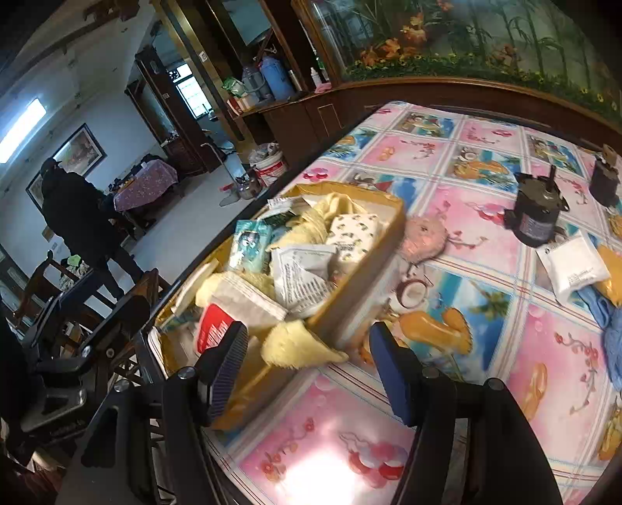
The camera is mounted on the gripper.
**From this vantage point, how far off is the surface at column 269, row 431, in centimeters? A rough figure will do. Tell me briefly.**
The surface at column 269, row 431 sits 17cm from the camera.

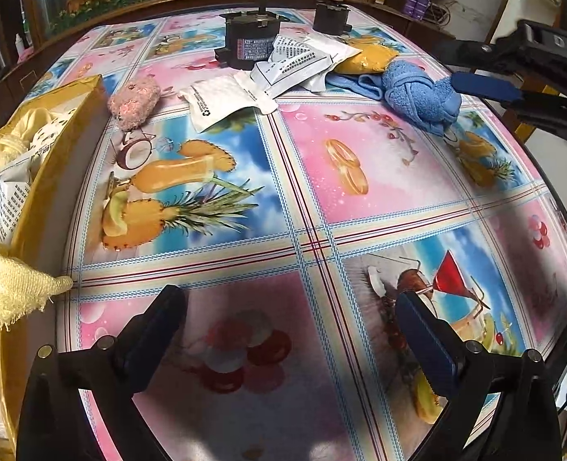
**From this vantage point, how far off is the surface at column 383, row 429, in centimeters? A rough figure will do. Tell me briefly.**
The surface at column 383, row 429 sits 9cm from the camera.

